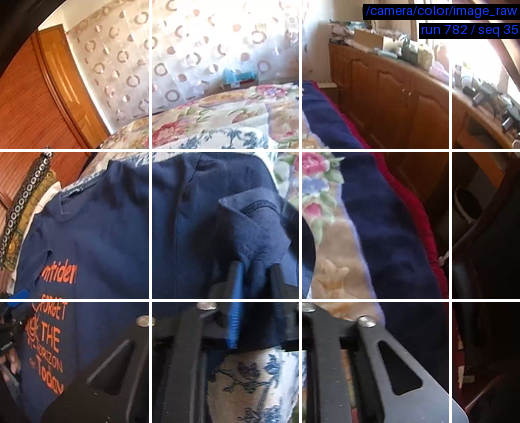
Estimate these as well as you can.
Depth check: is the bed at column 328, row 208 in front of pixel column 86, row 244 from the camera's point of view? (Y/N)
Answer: N
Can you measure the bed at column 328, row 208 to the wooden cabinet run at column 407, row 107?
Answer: ~34.9 inches
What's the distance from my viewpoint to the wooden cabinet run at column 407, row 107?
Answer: About 28.4 inches from the camera.
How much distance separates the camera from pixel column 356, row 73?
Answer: I'd say 42.3 inches.
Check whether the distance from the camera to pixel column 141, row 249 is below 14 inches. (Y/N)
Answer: Y
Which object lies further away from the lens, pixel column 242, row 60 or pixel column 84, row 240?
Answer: Farther: pixel column 242, row 60
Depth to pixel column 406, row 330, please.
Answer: About 9.8 inches.
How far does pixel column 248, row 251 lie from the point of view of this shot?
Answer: It's about 4.6 inches away.
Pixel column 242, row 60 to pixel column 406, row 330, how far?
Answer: They're about 78.8 inches apart.
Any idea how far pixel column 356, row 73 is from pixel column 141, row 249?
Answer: Best guess: 65.5 inches.
